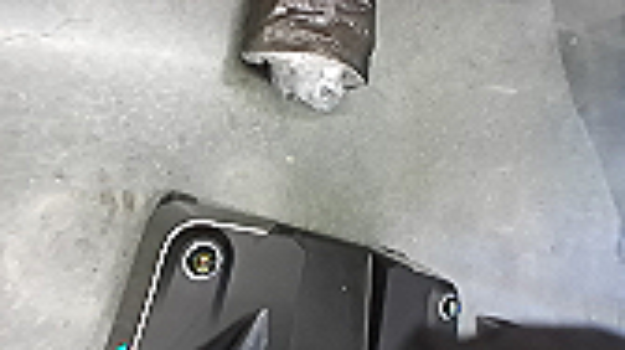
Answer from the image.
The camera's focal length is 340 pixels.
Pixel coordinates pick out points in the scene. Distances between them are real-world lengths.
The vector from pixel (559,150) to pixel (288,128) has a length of 137.1 centimetres.
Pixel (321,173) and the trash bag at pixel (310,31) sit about 37.7 centimetres from each other.
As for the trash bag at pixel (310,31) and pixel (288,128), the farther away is pixel (288,128).
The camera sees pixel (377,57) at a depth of 103.5 centimetres.
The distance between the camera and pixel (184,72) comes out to 76.6 centimetres.
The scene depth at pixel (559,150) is 154.9 centimetres.
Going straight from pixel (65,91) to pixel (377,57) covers 80.5 centimetres.
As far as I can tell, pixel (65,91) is 67.4 centimetres from the camera.
